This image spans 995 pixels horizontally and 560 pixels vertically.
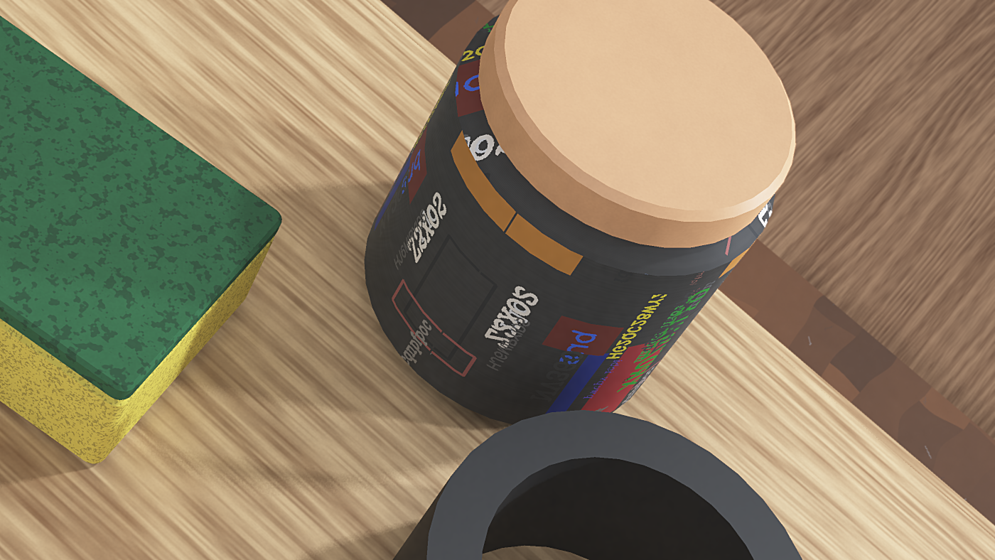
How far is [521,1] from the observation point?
1.668ft

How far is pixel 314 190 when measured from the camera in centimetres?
58.3

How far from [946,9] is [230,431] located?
2507 millimetres

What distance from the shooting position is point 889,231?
8.498 ft

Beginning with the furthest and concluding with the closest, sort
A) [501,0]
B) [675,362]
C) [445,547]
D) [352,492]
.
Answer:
1. [501,0]
2. [675,362]
3. [352,492]
4. [445,547]

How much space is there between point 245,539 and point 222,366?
0.05 metres

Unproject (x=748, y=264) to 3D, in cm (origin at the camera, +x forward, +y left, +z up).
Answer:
(116.4, -14.4, 0.9)

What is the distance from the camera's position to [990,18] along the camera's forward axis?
292.0 cm

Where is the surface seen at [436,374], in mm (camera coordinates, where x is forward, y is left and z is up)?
(547, 17, -26)

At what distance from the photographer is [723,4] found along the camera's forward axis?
2.73m

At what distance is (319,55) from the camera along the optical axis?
61.3 cm

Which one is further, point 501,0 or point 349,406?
point 501,0

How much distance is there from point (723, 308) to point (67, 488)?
21.2cm

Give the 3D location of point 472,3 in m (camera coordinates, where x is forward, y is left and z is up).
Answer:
(1.204, 0.015, 0.163)

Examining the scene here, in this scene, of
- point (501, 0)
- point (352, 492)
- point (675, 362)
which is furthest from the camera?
point (501, 0)

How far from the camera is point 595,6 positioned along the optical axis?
20.36 inches

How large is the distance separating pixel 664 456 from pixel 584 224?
64 mm

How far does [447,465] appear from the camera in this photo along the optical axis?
21.48 inches

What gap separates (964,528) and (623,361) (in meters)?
0.13

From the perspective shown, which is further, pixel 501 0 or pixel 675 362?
pixel 501 0

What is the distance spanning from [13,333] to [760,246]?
0.74 metres

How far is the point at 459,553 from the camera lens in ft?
1.55

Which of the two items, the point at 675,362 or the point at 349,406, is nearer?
the point at 349,406
